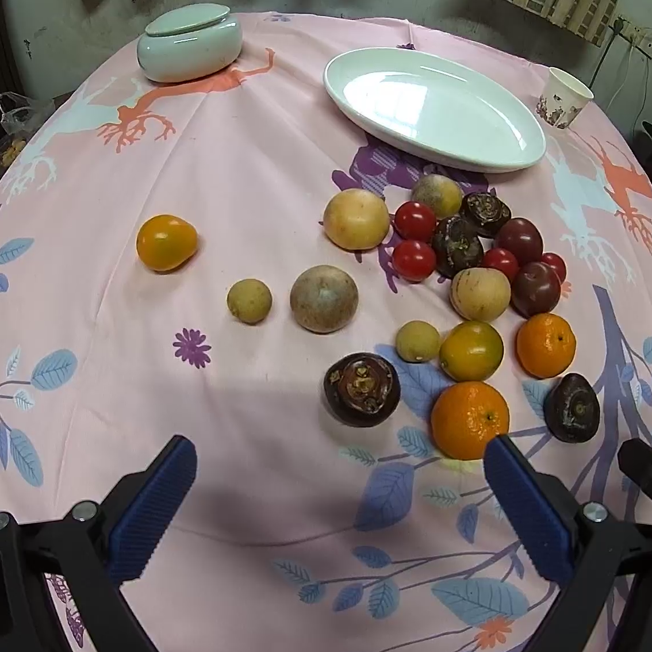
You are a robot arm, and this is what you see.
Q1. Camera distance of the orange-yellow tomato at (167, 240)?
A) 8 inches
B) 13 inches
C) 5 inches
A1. A)

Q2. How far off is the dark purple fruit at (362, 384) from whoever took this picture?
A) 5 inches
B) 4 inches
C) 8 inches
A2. C)

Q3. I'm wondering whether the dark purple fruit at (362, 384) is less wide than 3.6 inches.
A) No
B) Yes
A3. B)

